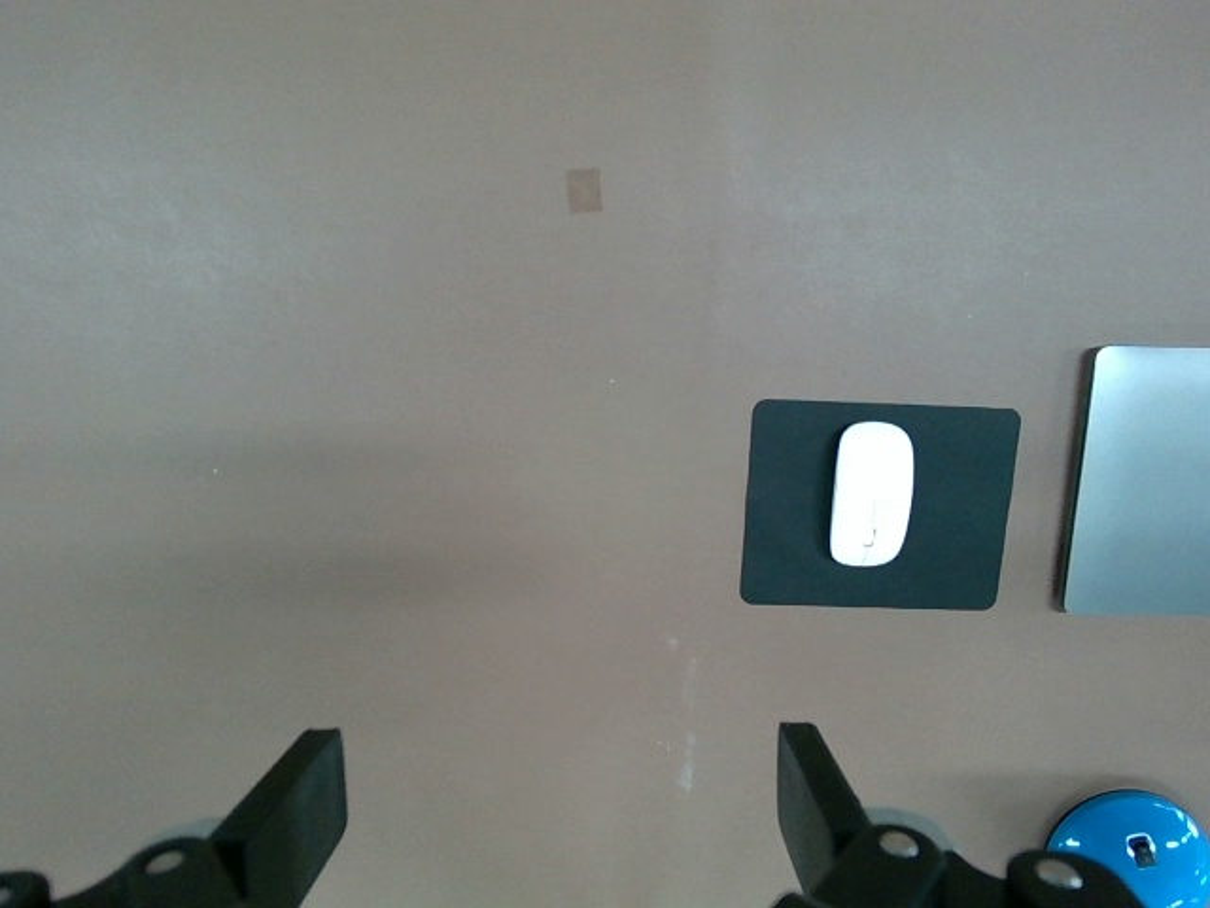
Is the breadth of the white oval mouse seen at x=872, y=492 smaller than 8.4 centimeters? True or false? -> True.
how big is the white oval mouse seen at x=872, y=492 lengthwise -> 11.0 centimeters.
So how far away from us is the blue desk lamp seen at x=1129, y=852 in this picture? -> 59.9 centimeters.
